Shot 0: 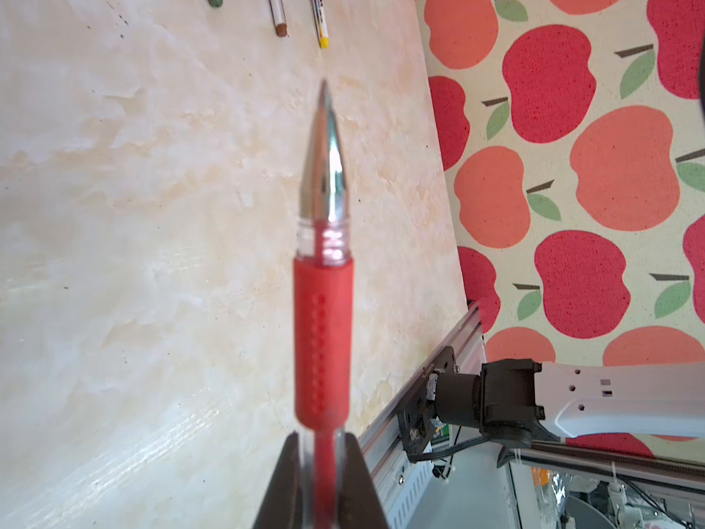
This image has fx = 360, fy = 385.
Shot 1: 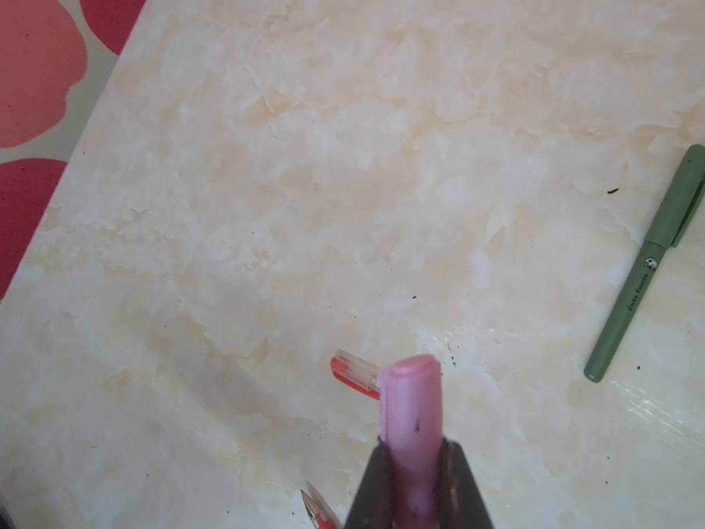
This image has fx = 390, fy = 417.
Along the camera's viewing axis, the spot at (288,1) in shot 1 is 38.4 centimetres out.
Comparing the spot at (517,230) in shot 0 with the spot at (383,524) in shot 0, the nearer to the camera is the spot at (383,524) in shot 0.
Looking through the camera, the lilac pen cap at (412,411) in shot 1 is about 8.5 centimetres away.
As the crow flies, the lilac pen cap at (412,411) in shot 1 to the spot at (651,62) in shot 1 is 26.4 centimetres.
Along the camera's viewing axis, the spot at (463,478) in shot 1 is 7.8 centimetres out.
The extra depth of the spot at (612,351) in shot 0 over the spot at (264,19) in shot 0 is 37.7 centimetres.
